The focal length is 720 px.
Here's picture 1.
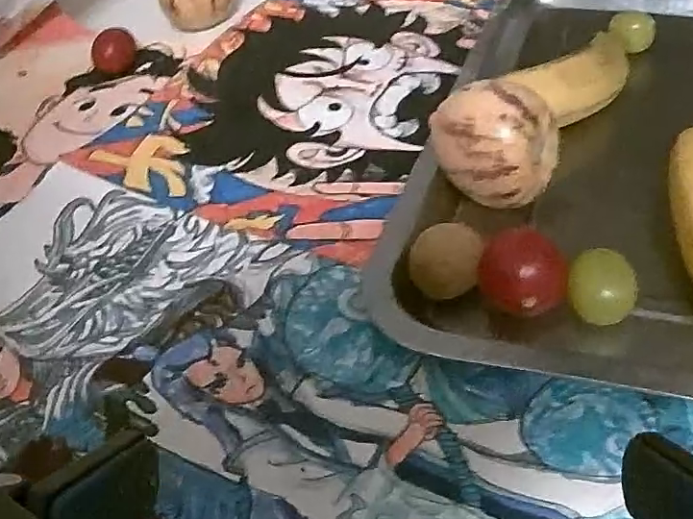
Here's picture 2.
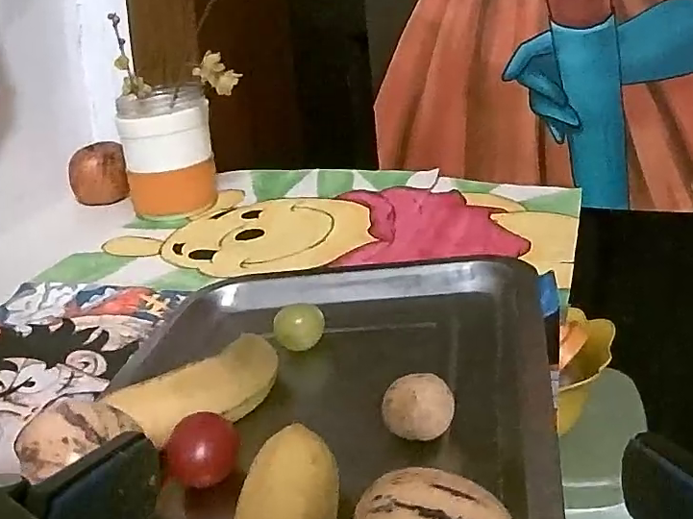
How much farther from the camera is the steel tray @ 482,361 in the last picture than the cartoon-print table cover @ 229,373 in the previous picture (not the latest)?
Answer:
88 millimetres
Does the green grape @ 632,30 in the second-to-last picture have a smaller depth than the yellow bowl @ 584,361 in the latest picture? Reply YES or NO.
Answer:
YES
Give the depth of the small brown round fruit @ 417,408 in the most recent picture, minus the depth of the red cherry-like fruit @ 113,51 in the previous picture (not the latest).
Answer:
-132 millimetres
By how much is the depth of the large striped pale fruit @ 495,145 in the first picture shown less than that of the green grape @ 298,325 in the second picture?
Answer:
91 millimetres
